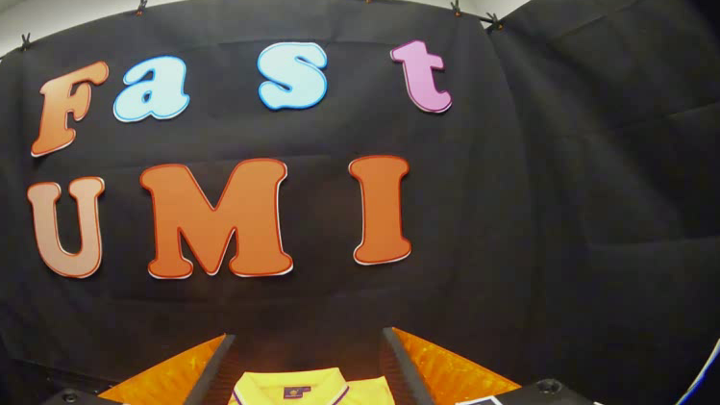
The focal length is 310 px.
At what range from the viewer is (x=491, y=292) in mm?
926

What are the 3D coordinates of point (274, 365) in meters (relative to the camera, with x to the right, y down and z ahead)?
(-0.222, 0.524, 0.750)

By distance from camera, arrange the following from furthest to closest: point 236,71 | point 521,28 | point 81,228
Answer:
1. point 521,28
2. point 236,71
3. point 81,228

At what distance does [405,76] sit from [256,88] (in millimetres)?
486

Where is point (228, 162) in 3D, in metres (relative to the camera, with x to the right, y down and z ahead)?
(-0.339, -0.123, 0.763)

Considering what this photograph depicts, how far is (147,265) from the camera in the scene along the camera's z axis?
67.3cm

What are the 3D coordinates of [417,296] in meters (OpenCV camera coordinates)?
(0.176, 0.312, 0.878)

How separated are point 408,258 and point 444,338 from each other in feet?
1.09

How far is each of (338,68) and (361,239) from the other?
1.970 ft

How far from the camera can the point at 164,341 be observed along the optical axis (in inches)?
26.35

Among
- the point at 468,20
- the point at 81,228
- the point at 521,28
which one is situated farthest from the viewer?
the point at 468,20

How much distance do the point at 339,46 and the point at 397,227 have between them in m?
0.69

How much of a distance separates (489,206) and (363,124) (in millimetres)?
490

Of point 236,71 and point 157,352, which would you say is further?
point 236,71

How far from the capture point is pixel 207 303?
71.4 cm

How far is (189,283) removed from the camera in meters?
0.70

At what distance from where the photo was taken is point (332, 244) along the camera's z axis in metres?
0.82

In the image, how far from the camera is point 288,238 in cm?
78.9

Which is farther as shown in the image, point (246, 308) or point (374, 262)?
point (374, 262)

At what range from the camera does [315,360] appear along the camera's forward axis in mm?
783

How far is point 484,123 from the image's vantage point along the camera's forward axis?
1.01 m

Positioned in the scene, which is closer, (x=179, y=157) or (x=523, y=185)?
(x=179, y=157)

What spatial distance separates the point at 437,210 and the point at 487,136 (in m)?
0.36
